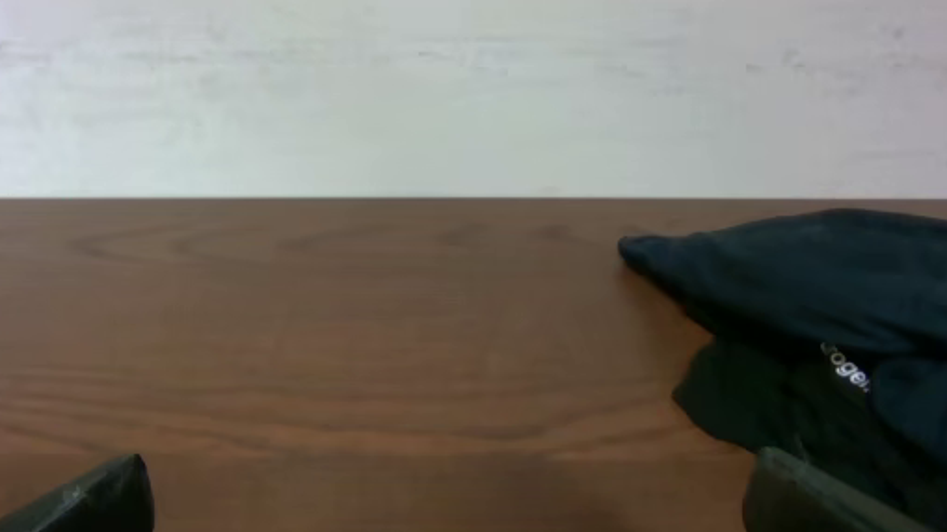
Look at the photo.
The distance separating the black garment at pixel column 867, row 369 from the fingertips is 337 mm.
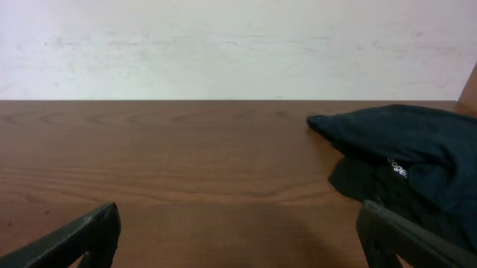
The distance separating the black garment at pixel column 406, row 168 from the fingertips is 335 mm.
